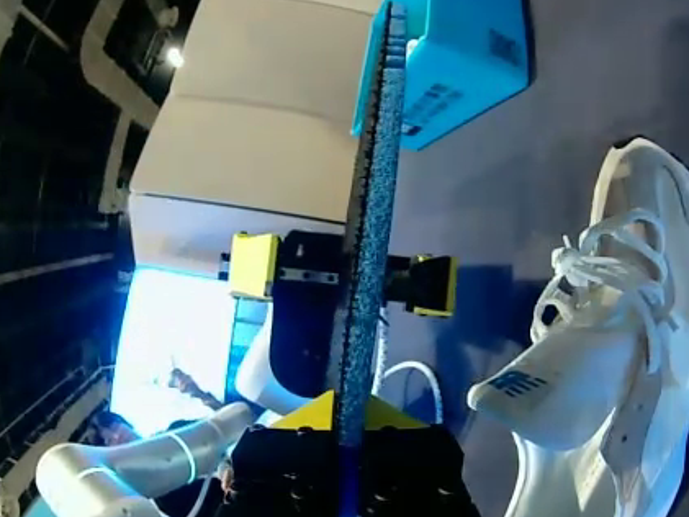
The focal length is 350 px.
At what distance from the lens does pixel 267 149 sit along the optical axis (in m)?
1.798

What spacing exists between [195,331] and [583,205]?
183.4 centimetres

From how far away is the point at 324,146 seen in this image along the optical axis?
1.875 metres

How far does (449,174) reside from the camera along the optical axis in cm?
52.9

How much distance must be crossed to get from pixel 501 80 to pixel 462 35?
75 mm

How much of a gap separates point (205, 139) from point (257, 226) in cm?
59.0

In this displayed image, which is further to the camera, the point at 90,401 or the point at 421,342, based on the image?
the point at 90,401

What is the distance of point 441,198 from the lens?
1.799ft

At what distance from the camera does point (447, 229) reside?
1.684 feet

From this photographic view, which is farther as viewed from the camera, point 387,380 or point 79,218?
point 79,218

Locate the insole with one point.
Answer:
(369, 239)

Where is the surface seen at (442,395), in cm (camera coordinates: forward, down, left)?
(43.9, 19.0, -13.6)

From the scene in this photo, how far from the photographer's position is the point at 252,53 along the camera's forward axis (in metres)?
1.787

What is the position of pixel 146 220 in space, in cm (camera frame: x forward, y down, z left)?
(168.1, -21.9, 109.8)

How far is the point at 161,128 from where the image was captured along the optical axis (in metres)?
1.696

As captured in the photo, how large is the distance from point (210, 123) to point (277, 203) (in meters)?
0.645

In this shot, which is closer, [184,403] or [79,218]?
[184,403]

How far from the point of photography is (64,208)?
11.958 feet
